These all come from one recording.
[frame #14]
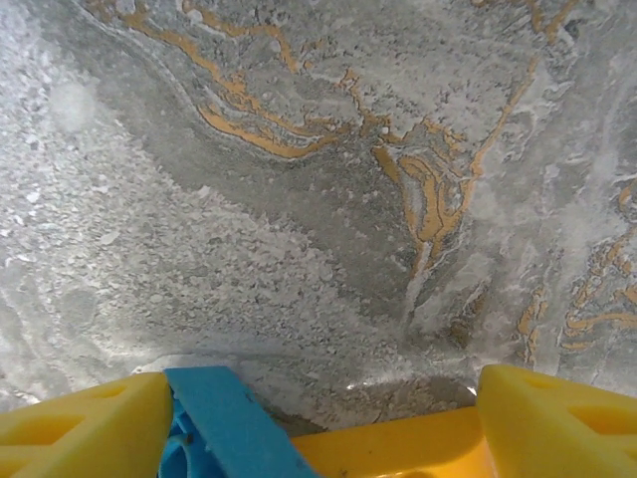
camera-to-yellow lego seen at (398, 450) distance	0.09 metres.
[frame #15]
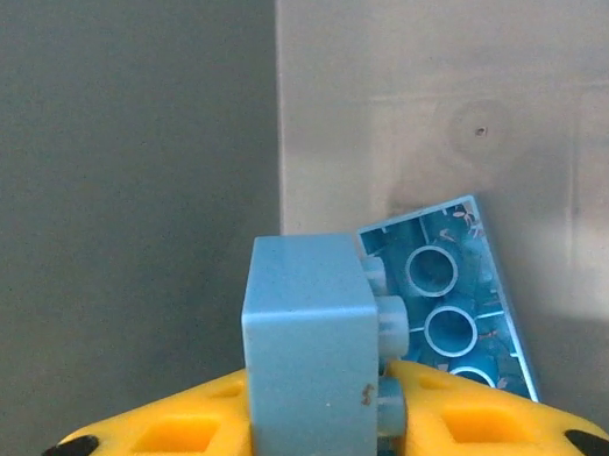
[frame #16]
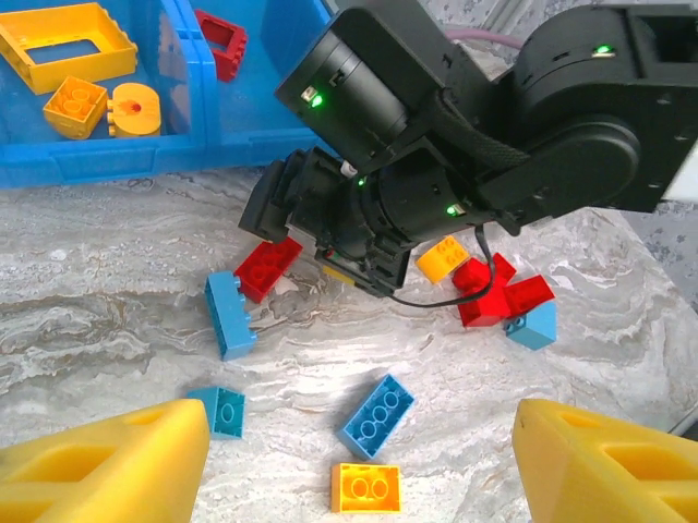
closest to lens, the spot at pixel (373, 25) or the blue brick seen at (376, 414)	The spot at pixel (373, 25).
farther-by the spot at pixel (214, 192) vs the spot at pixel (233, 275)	0.06 metres.
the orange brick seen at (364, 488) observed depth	0.31 metres.
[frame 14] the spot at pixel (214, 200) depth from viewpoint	0.10 metres.
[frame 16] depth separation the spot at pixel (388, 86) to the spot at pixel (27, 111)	0.19 metres.
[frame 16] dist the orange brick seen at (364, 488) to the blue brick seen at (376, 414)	0.06 metres.
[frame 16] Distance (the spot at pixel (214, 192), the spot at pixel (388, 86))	0.27 metres.
